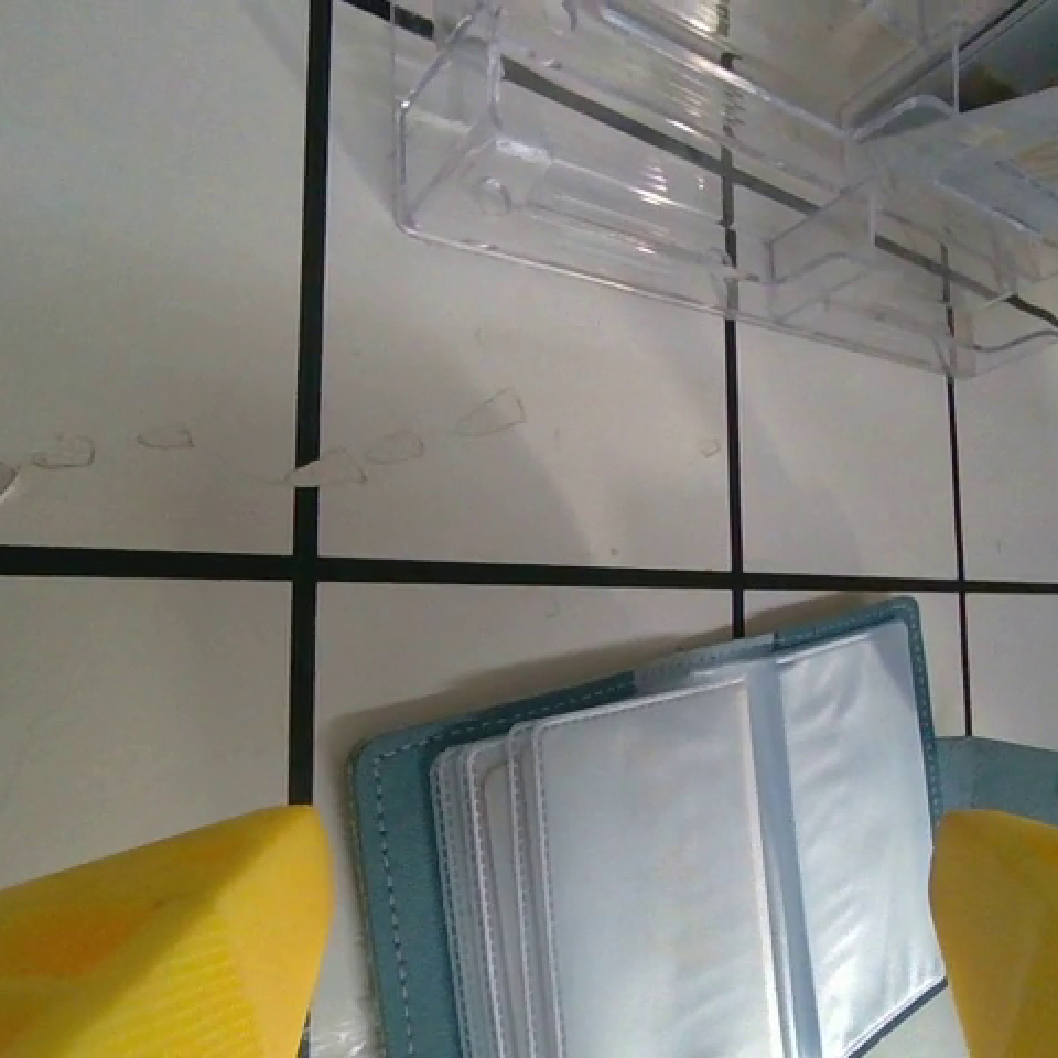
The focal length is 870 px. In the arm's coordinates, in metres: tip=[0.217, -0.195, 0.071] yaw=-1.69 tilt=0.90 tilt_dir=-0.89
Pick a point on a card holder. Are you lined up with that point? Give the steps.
Card holder: pixel (664, 851)
Spot straight below the gripper: (381, 788)
Offset right in the picture ~ 0.054 m
Offset up in the picture ~ -0.016 m
Picture right, in the arm's axes = (cos(yaw), sin(yaw)) = (cos(-1.69), sin(-1.69)) = (-0.119, -0.993)
Picture up, in the arm's axes = (-sin(yaw), cos(yaw)) = (0.993, -0.119)
Move = offset right * picture right + offset up * picture up = 0.054 * (-0.119, -0.993) + (-0.016) * (0.993, -0.119) = (-0.022, -0.052) m
Goal = tip + move = (0.217, -0.195) + (-0.022, -0.052) = (0.195, -0.247) m
Length of the move = sqrt((-0.022)**2 + (-0.052)**2) = 0.056 m
Lined up (within 0.02 m)? 0.056 >= 0.02, so no
